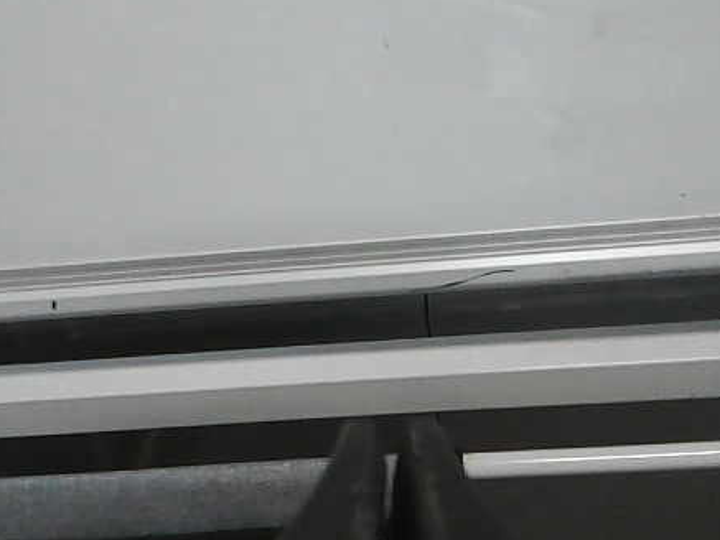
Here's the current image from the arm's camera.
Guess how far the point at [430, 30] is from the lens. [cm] It's 20 cm away.
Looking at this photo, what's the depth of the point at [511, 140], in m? It's 0.21 m away.
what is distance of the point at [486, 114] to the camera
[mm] Around 210 mm.
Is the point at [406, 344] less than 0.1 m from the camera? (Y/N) N.
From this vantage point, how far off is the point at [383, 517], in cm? About 9 cm.
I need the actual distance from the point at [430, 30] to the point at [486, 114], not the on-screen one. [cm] Best guess: 3 cm.
